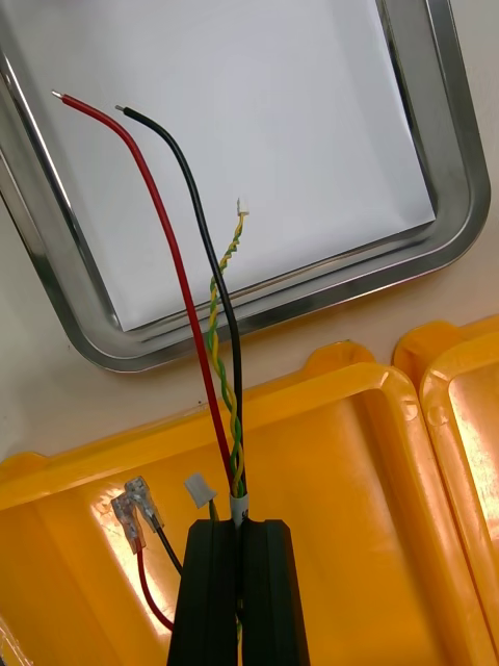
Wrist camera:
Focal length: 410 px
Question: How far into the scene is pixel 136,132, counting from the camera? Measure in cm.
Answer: 24.7 cm

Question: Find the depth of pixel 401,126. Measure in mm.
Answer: 239 mm

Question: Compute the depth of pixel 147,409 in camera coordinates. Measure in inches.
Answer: 11.7 in

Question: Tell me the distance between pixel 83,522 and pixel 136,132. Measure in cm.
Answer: 28.7 cm

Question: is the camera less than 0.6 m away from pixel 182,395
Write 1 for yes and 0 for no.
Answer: 1

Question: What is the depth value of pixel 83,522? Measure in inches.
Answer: 12.6 in

